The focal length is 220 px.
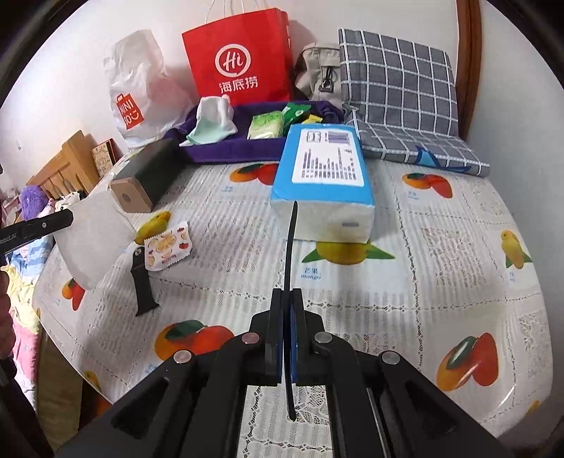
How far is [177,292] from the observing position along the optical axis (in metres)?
0.193

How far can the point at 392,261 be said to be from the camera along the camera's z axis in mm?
189

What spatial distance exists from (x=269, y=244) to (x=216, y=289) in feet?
0.228

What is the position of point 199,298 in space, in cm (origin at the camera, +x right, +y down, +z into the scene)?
(-8.1, 5.6, 18.7)

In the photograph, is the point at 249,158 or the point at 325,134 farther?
the point at 249,158

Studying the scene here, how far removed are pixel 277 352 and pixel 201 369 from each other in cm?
2.9

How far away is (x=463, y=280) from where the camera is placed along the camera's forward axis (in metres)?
0.163

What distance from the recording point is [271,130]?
0.308m

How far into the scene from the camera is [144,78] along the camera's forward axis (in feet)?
1.020

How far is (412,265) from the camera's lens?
7.21 inches

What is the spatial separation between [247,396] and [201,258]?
143 mm

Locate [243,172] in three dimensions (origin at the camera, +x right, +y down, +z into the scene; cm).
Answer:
(-6.4, -10.0, 30.7)

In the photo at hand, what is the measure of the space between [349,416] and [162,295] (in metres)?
0.208

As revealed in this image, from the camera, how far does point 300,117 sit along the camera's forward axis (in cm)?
34.2

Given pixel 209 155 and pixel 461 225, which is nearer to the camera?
pixel 461 225

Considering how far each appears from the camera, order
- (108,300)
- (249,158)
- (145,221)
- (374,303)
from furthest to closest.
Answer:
(249,158) > (145,221) > (108,300) > (374,303)

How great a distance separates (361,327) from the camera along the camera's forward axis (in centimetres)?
15.6

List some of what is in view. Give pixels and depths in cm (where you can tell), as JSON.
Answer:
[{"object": "purple towel", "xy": [228, 147], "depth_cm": 30.6}, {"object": "white tissue sheet", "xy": [90, 239]}, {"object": "fruit-print tablecloth", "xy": [441, 246], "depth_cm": 19.2}, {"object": "blue tissue pack", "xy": [322, 183], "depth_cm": 18.1}, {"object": "black watch strap", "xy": [292, 239]}]
